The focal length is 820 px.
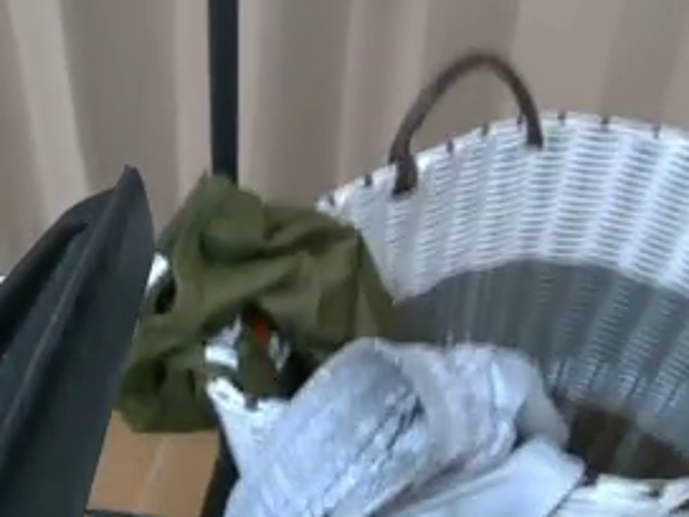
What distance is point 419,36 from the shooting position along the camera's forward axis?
0.909 meters

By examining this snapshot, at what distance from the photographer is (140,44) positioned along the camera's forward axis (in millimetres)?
907

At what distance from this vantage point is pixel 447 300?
0.699 m

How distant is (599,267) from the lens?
745 millimetres

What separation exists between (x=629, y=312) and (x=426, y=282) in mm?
231

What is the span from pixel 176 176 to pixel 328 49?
0.828 ft

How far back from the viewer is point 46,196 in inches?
41.89

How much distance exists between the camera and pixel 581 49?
705mm

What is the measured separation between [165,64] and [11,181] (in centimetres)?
26.6

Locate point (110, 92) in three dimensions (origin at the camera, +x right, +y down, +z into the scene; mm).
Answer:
(-265, -189, 954)

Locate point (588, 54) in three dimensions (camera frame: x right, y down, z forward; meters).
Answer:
(0.218, -0.181, 0.719)

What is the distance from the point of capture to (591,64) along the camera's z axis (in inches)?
28.57

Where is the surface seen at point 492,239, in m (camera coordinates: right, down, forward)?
(0.125, -0.016, 0.684)

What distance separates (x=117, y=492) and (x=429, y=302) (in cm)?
40.2

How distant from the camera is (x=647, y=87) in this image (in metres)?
0.742

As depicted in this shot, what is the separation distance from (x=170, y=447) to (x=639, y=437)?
48.9cm

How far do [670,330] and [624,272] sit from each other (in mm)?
75

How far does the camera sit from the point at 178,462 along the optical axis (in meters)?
0.885
